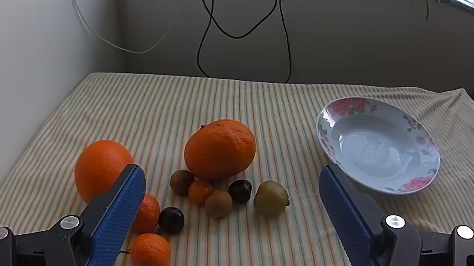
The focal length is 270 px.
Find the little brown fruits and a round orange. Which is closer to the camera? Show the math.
Little brown fruits: pixel (218, 203), depth ≈ 22.1 cm
Round orange: pixel (102, 168), depth ≈ 19.9 cm
Depths: 19.9 < 22.1
Closer: round orange
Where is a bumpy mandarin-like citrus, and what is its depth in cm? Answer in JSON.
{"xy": [219, 149], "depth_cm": 23.5}
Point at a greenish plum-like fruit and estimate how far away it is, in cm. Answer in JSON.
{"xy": [270, 197], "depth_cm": 22.4}
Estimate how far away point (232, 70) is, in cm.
63.5
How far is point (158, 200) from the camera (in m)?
0.237
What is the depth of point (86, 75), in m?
0.451
